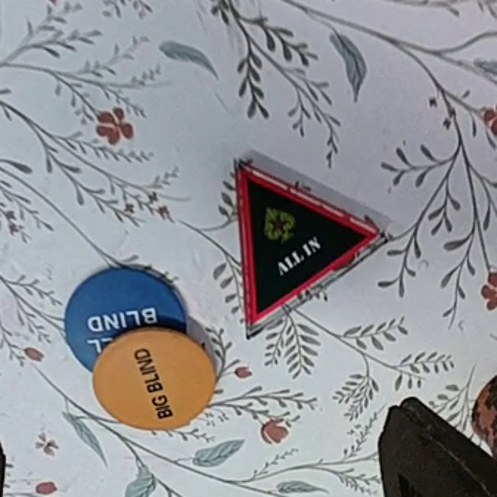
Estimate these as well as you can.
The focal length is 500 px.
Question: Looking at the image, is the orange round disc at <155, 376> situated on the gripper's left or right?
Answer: Left

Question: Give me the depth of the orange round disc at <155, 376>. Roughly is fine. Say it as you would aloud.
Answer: One hundred eighty-six millimetres

